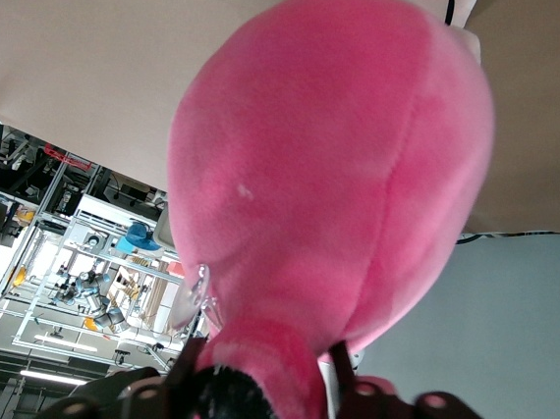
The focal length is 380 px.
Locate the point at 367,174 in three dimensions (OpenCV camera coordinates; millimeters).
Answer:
(30, -12, 130)

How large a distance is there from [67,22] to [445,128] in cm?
67.6

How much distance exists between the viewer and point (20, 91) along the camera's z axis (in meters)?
0.949

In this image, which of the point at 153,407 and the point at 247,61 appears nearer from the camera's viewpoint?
the point at 153,407

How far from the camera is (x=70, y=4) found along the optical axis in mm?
567

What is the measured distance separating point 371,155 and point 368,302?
5.3cm

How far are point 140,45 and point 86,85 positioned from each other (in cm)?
26.7

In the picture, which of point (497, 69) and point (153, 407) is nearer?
point (153, 407)

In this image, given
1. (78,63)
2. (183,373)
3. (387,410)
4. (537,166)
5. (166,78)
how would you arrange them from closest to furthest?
(387,410), (183,373), (537,166), (166,78), (78,63)

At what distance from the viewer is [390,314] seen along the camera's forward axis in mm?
143

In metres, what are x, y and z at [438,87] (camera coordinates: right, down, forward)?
(0.055, -0.042, 0.131)

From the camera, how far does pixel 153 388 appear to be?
0.116 meters

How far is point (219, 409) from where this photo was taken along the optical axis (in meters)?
0.111

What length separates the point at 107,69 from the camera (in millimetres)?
711

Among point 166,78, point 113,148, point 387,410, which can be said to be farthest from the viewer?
point 113,148

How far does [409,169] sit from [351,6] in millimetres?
62

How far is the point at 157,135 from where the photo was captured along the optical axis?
948mm

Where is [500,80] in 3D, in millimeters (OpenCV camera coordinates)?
(261, -152, 442)

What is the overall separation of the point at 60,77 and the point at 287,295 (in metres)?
0.870

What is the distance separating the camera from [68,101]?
3.004 ft

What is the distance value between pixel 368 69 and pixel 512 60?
37.9 centimetres

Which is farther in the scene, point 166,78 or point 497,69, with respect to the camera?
point 166,78

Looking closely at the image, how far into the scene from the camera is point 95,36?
62.5 centimetres
